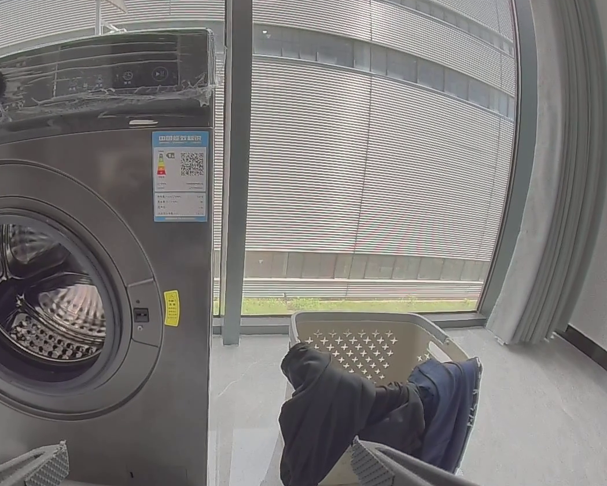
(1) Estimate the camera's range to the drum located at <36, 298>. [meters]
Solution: 0.534 meters.
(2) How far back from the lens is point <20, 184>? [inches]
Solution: 10.9 inches.
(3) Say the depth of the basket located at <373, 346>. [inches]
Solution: 31.0 inches.
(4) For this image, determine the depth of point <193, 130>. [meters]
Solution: 0.330 meters.
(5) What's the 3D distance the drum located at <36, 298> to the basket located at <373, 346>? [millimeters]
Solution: 889 millimeters.
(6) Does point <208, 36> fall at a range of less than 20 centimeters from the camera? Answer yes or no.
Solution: No.
